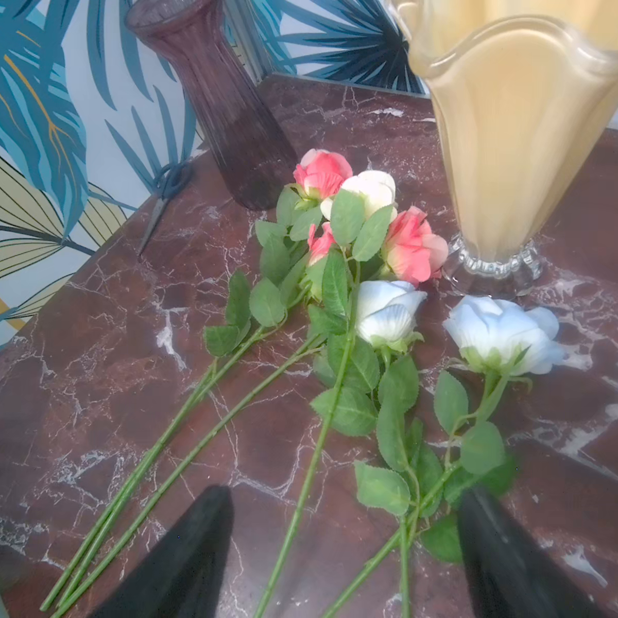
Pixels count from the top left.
Let's figure out how wide the white rose seen at <490, 327> is.
0.051 meters
